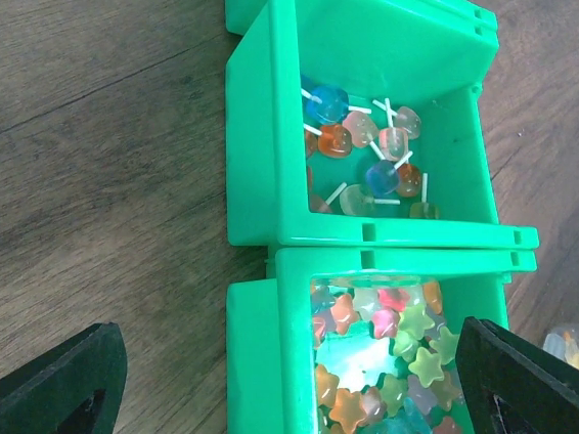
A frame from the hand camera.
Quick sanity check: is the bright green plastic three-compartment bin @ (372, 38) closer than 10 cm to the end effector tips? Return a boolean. False
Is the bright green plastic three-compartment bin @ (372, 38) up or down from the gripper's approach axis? Up
